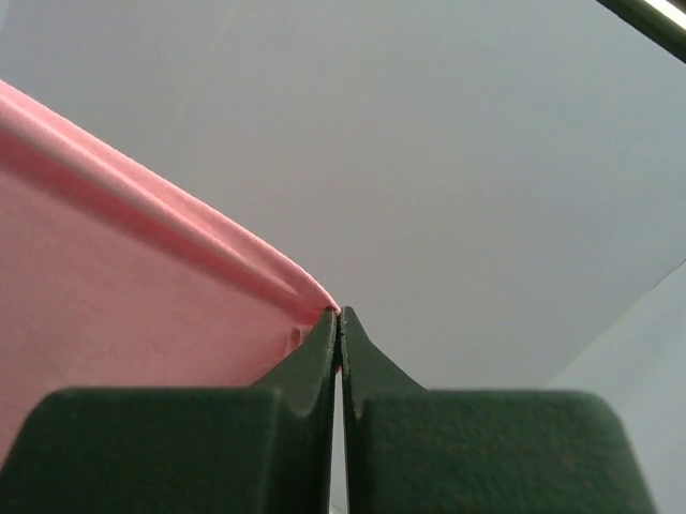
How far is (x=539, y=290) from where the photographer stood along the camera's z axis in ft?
2.284

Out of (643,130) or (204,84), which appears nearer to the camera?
(643,130)

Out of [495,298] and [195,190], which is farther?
[195,190]

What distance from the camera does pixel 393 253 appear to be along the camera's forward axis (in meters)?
0.737

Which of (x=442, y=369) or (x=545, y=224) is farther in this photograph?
(x=442, y=369)

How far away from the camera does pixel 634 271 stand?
659mm

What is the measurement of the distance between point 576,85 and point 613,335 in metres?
0.395

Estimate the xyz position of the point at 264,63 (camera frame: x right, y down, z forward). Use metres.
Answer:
(-0.135, -0.339, 0.716)

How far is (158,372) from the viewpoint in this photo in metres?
0.161

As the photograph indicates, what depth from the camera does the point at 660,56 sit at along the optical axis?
0.601m

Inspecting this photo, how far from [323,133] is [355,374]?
0.680m

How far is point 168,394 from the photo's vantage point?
0.034 m

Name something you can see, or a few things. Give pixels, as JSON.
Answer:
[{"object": "cloth", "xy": [118, 278]}]

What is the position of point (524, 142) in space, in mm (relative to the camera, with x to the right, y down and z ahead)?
(285, -187, 657)

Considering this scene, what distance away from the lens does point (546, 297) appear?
696 millimetres

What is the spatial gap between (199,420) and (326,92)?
73.6 centimetres

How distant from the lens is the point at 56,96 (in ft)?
2.653

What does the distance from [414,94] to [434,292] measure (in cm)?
33.2
